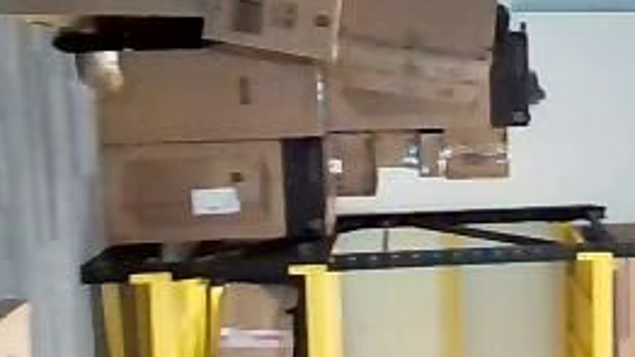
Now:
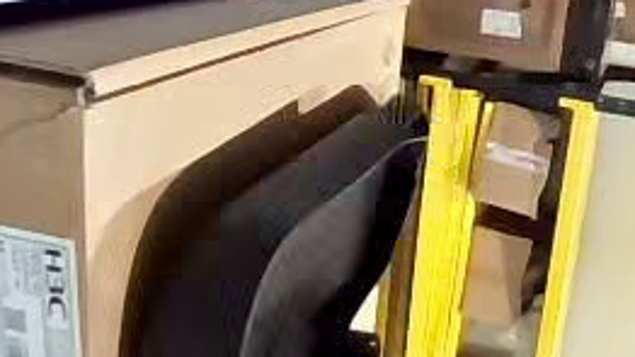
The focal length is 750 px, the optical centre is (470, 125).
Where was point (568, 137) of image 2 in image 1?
[305, 303]
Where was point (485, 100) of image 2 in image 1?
[212, 285]
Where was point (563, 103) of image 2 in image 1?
[293, 271]
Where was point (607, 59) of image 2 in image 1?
[333, 214]
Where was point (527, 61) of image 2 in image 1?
[252, 232]
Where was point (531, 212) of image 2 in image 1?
out of view
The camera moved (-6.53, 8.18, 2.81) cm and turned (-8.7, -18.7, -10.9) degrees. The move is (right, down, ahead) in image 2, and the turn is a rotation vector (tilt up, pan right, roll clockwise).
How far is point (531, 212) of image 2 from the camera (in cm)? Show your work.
Match in image 1: out of view, so can't triangulate
Estimated depth ≈ 161.3 cm
